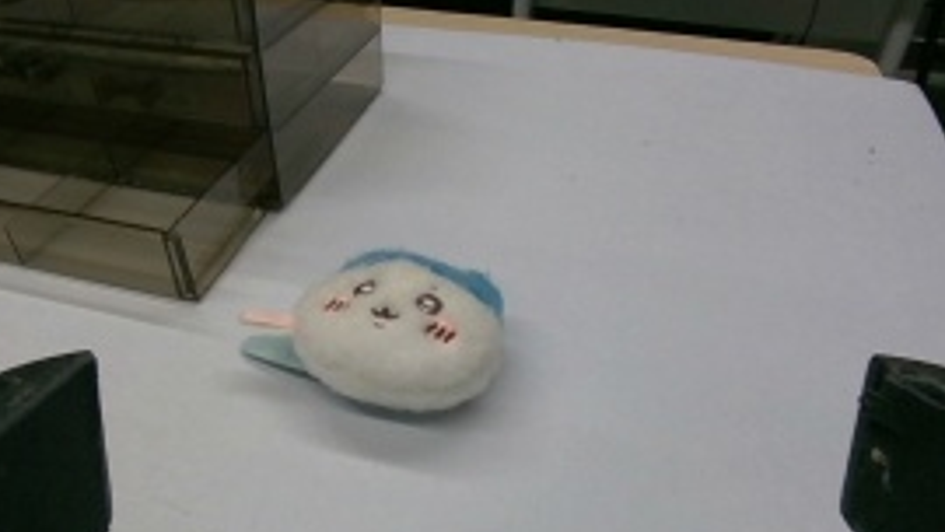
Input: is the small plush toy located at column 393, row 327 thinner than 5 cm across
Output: Nope
